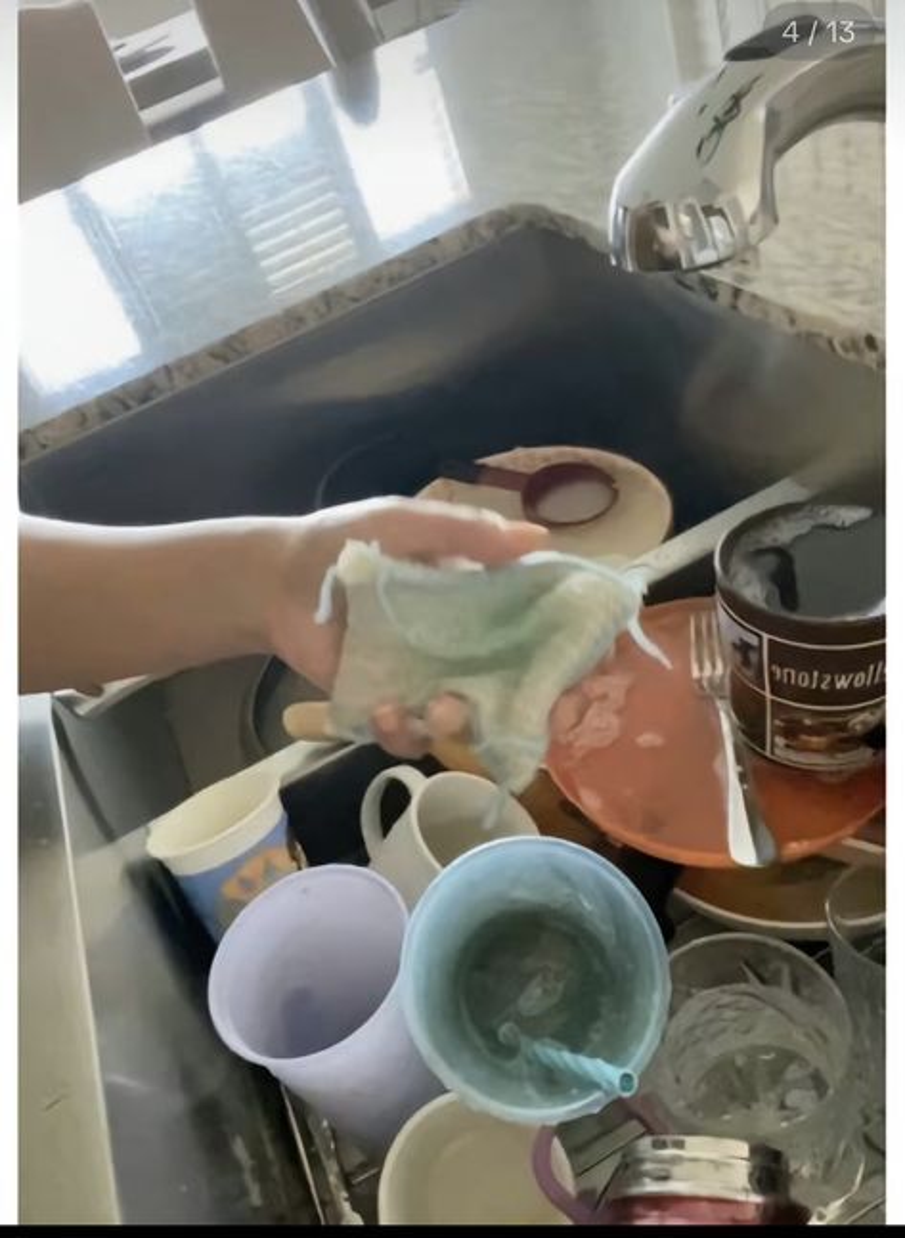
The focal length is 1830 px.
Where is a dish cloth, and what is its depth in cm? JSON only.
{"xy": [477, 641], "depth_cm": 74.5}
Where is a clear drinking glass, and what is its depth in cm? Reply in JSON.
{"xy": [863, 982], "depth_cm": 73.9}
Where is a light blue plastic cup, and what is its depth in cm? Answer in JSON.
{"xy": [534, 980], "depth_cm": 74.8}
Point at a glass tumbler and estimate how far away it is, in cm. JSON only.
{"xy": [762, 1061], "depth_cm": 76.3}
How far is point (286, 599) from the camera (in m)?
0.822
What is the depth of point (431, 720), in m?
0.767
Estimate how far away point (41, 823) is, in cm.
79.1
